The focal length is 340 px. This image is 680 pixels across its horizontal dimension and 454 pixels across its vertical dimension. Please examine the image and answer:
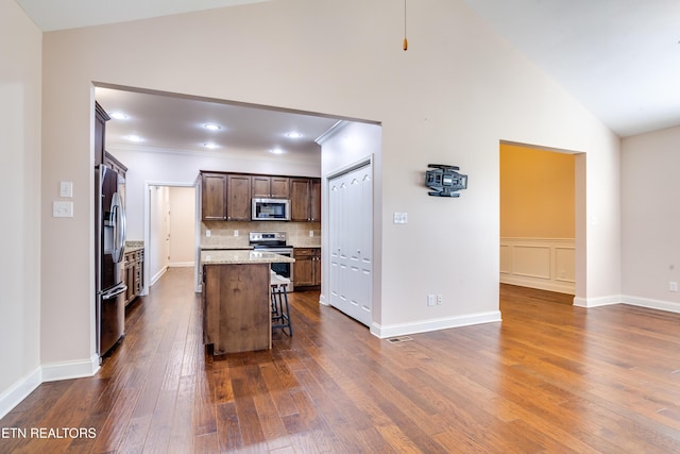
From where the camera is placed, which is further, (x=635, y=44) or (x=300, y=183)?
(x=300, y=183)

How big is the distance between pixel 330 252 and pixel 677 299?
4.90 metres

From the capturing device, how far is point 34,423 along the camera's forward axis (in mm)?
1965

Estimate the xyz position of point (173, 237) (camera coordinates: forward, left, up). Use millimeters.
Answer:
(10859, 5377, -344)

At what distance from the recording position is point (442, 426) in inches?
76.6

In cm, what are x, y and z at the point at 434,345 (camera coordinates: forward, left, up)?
(335, -94, -118)

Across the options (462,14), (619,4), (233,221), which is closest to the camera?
(619,4)

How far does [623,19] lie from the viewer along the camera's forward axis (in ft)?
11.3

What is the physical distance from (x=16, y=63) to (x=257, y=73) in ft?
5.37

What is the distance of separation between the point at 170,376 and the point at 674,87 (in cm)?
622

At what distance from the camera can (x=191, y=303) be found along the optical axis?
5.28 m

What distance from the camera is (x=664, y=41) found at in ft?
11.7

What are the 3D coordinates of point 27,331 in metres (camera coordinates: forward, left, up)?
(2.34, 2.18, -0.72)

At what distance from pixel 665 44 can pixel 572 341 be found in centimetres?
331

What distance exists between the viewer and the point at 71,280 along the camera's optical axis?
2.57 metres

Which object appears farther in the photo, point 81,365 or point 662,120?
point 662,120

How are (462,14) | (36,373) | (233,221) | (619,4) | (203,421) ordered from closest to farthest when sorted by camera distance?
(203,421) → (36,373) → (619,4) → (462,14) → (233,221)

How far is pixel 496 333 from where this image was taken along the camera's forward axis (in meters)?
3.72

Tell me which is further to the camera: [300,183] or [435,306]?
[300,183]

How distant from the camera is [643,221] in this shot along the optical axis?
5.09 m

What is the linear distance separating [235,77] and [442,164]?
2370mm

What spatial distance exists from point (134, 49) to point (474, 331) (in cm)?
424

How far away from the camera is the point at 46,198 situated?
8.24 feet
